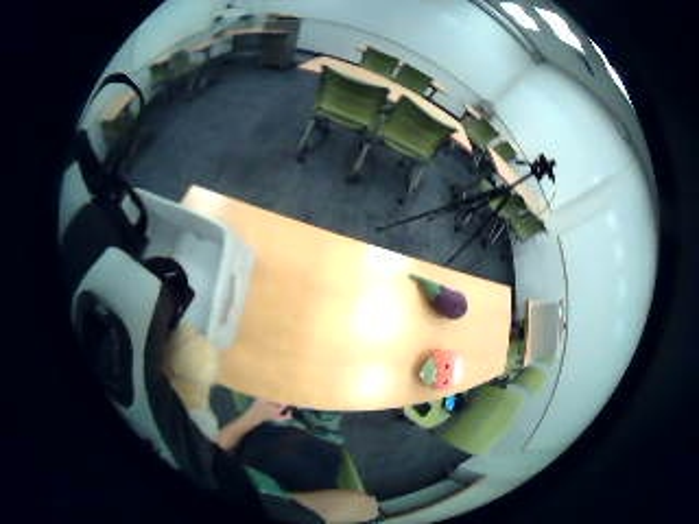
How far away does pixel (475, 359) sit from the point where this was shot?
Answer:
18.1 inches
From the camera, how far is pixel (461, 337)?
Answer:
18.5 inches
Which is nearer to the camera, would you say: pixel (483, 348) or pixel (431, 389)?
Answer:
Pixel (431, 389)
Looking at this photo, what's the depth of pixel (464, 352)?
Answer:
17.9 inches
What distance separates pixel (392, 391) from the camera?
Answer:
14.1 inches
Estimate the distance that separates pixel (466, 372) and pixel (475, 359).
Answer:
2.5 inches
